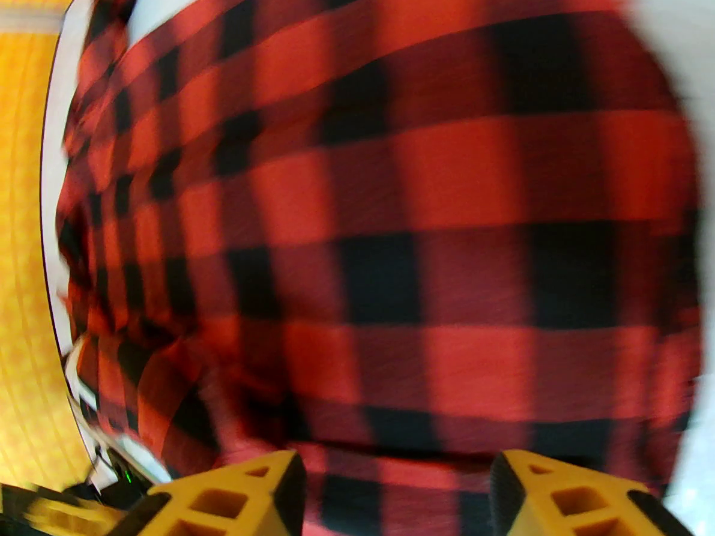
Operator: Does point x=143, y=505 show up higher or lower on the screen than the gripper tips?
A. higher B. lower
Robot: B.
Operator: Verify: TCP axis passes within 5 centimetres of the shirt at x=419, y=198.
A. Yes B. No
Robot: A.
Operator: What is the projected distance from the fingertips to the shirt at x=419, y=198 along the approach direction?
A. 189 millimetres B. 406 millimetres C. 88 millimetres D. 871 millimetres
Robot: C.
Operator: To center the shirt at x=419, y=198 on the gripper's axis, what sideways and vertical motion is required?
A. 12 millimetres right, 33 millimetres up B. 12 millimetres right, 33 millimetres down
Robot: A.
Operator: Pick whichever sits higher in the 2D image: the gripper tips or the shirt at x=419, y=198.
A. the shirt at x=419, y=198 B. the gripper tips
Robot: A.
